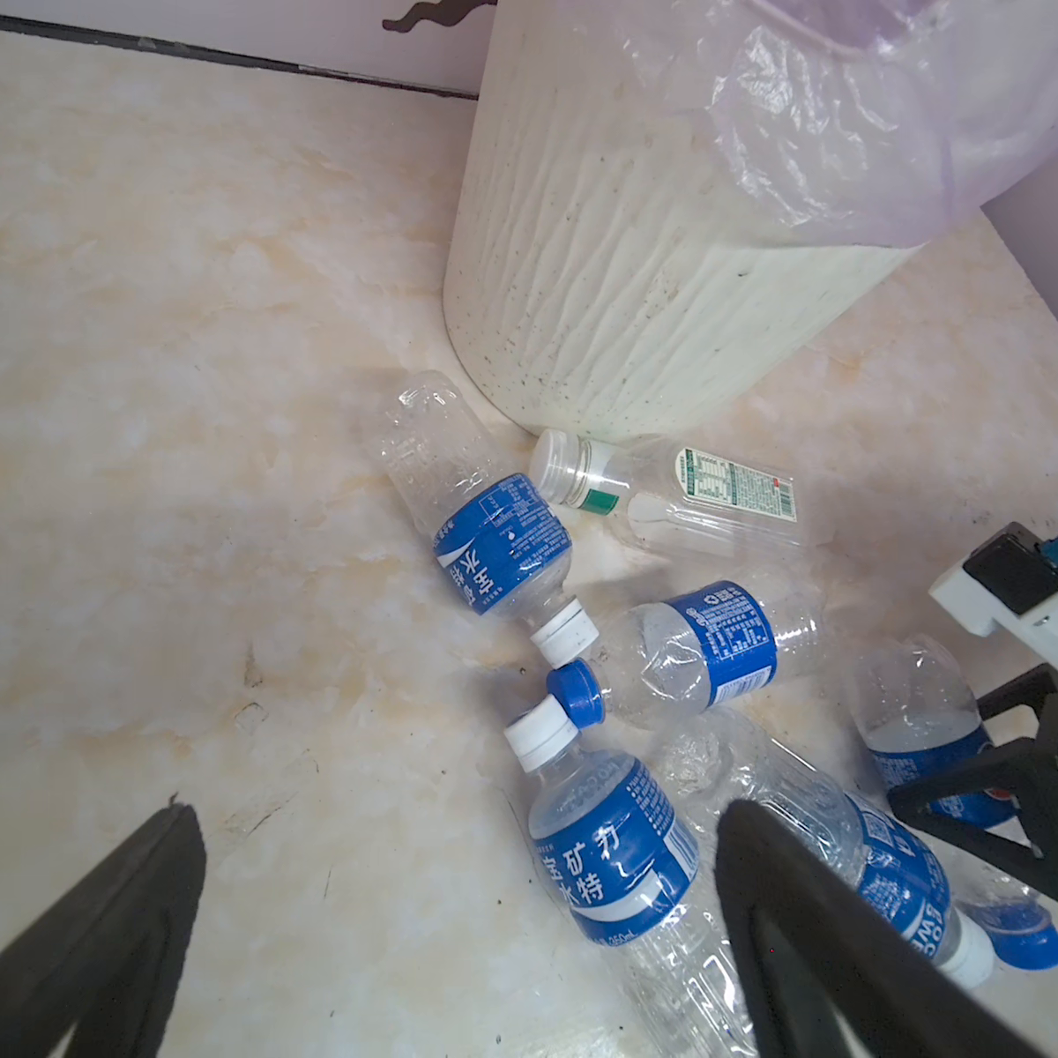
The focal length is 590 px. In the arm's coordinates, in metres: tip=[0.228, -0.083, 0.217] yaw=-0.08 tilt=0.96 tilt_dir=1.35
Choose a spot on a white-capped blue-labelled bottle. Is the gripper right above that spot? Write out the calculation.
White-capped blue-labelled bottle: at (612, 839)
Spot straight below the gripper: (356, 841)
Error right in the picture ~ 0.102 m
Error up in the picture ~ 0.000 m
Picture right, in the arm's axes = (cos(yaw), sin(yaw)) = (cos(-0.08), sin(-0.08)) = (0.997, -0.080)
Picture up, in the arm's axes = (-sin(yaw), cos(yaw)) = (0.080, 0.997)
Move = error right * picture right + error up * picture up = 0.102 * (0.997, -0.080) + 0.000 * (0.080, 0.997) = (0.102, -0.008) m
Target = tip + move = (0.228, -0.083) + (0.102, -0.008) = (0.330, -0.091) m
Distance to move = sqrt(0.102**2 + (-0.008)**2) = 0.102 m
Lined up (within 0.02 m)? 0.102 >= 0.02, so no
